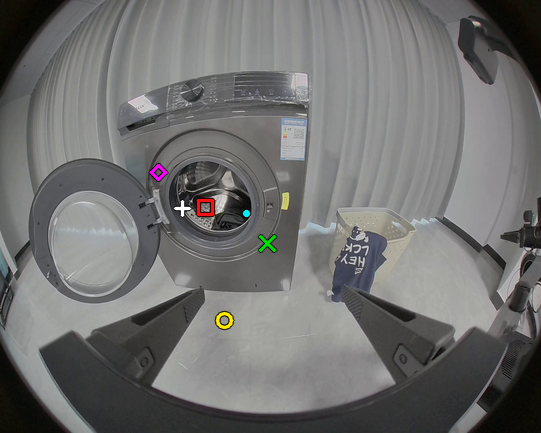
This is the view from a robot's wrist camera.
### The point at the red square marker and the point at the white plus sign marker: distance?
roughly 9.6 inches

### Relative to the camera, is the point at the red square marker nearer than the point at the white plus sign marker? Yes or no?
no

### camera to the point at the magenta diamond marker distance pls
roughly 15.0 inches

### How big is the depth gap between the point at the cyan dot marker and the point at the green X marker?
roughly 6.8 inches

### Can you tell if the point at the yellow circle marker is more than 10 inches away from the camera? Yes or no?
yes

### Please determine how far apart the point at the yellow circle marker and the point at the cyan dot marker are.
roughly 19.5 inches

